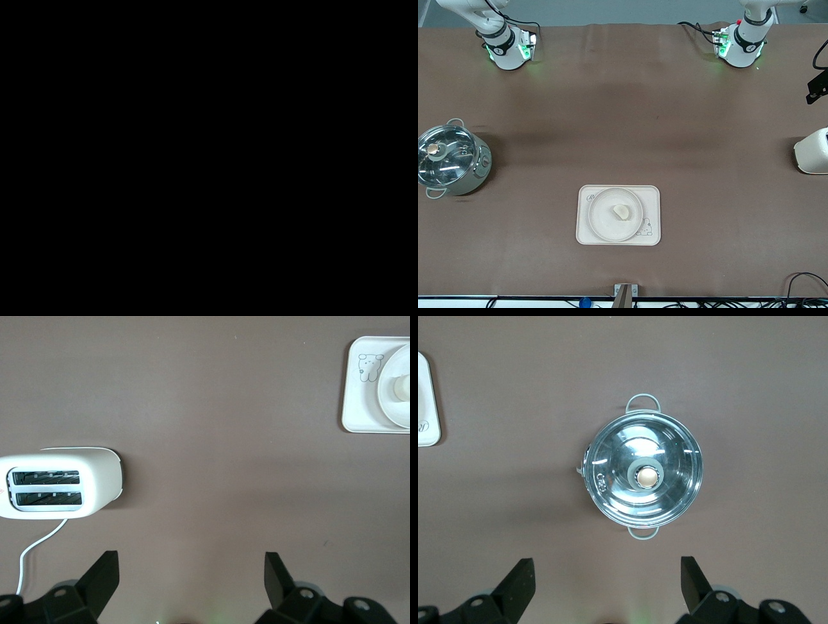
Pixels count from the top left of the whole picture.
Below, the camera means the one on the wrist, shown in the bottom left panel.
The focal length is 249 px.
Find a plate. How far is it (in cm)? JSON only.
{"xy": [391, 405], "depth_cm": 60.5}
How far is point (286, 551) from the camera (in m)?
0.672
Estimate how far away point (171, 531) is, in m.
0.662
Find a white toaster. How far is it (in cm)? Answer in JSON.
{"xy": [61, 484], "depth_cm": 48.9}
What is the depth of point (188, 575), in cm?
68.3
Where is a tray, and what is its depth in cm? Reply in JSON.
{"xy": [359, 405], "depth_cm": 60.4}
